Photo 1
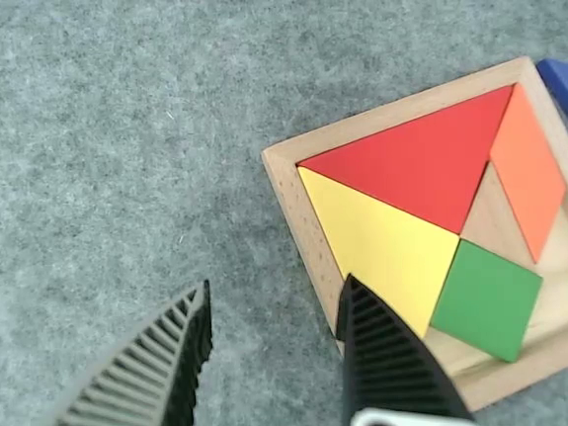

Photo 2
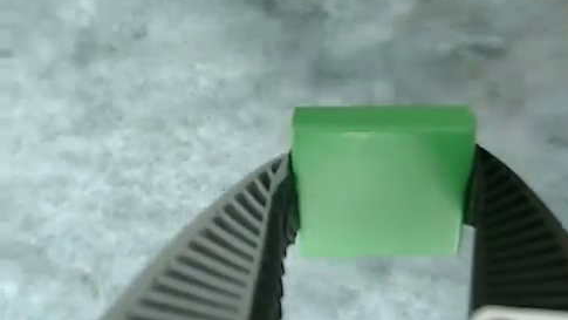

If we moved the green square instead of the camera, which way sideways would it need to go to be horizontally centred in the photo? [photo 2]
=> left
